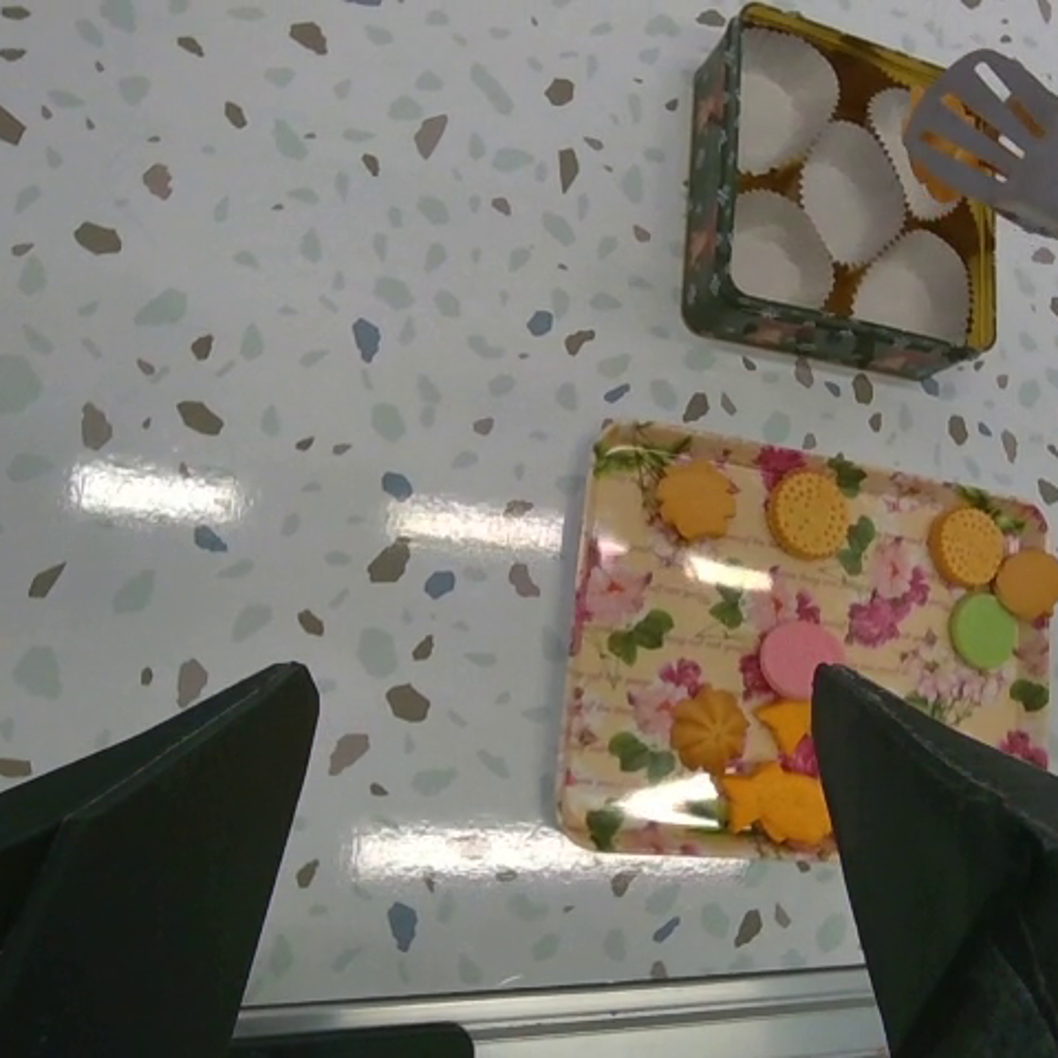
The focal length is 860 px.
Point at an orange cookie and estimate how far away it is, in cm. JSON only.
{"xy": [805, 501], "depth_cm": 46.7}
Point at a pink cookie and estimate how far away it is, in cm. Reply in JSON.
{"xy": [796, 649], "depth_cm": 45.1}
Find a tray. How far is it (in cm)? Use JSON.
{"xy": [673, 616], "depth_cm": 44.4}
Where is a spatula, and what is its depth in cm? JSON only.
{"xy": [1030, 166], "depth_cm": 28.2}
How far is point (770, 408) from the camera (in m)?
0.485
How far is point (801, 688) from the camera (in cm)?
44.1
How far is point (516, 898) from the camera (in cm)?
40.4
